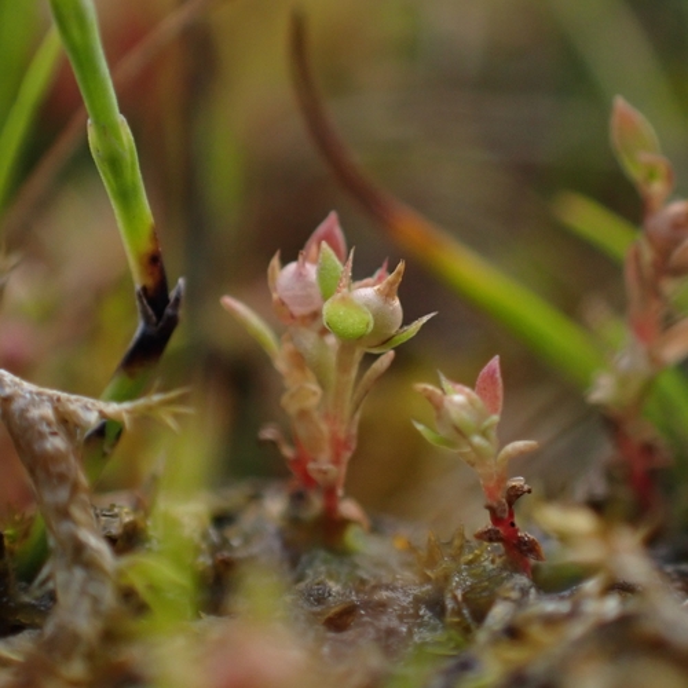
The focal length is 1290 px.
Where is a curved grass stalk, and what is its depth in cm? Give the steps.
Position in the image: (450, 249)
Edge pixels: (291, 48), (588, 381)
Size in the image = √((588 − 291)² + (381 − 48)²) = 446 px
Real size ≈ 3.6 cm
Distance from the camera = focal length × real size ÷ size in the image = 1290 × 3.6 ÷ 446 = 10.4 cm
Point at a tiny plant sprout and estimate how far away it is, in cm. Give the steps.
Position in the image: (326, 352)
Edge pixels: (326, 518), (332, 212)
Size in the image = √((332 − 326)² + (518 − 212)²) = 306 px
Real size ≈ 1.7 cm
Distance from the camera = focal length × real size ÷ size in the image = 1290 × 1.7 ÷ 306 = 7.2 cm
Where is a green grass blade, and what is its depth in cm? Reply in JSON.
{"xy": [595, 224], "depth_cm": 10.4}
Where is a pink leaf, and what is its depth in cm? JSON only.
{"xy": [490, 387], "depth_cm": 6.9}
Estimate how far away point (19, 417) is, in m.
0.065
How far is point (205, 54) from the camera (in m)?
0.136
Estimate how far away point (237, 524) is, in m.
0.082
